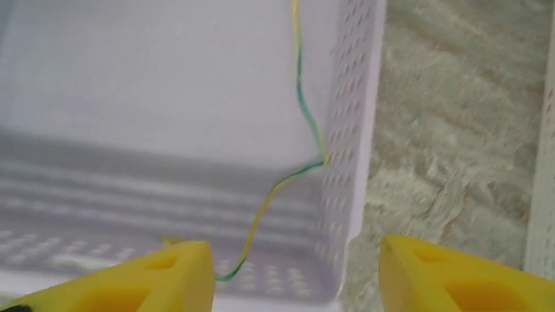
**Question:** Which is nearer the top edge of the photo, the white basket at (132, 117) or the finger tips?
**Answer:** The white basket at (132, 117)

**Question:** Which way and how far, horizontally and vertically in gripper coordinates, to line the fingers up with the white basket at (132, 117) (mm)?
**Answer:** 114 millimeters left and 73 millimeters down

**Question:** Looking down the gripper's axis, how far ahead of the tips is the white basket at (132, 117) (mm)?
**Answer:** Approximately 203 millimeters

